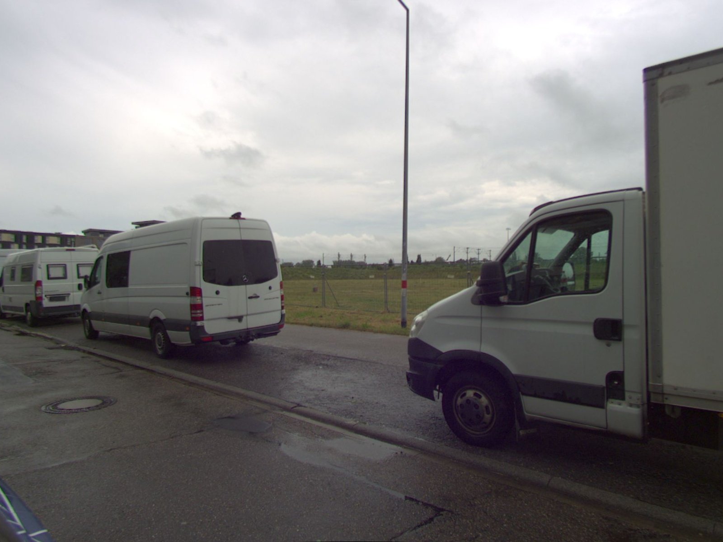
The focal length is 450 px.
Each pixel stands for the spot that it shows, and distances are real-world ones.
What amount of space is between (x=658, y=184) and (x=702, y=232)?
2.98 feet

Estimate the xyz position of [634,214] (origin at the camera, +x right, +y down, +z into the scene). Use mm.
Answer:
(1996, -403, 3314)

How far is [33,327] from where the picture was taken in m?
14.4

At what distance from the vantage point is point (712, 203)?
286cm

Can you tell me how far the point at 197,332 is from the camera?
766 cm

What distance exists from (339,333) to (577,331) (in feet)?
28.2

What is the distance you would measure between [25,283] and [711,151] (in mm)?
17340

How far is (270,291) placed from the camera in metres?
8.70

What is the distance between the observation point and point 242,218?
840 centimetres

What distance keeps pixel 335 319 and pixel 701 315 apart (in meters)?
11.9

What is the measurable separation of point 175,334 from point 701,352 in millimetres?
7529

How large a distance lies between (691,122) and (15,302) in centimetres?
1865

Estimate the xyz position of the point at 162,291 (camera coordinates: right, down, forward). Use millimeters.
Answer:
(-3706, 363, 8350)

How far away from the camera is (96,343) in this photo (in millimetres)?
10812

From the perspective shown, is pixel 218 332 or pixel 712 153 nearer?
pixel 712 153

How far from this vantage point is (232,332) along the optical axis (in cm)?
803

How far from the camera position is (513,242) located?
3881 millimetres

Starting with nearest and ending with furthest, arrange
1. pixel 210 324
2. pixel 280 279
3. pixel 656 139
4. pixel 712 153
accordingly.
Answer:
pixel 712 153 < pixel 656 139 < pixel 210 324 < pixel 280 279

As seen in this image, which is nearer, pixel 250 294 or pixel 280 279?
pixel 250 294

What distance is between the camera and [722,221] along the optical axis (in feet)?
9.23

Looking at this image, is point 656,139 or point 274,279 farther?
point 274,279

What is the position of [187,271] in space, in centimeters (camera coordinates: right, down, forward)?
(-301, 1, 775)

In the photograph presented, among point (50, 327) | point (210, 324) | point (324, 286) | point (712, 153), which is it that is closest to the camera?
point (712, 153)
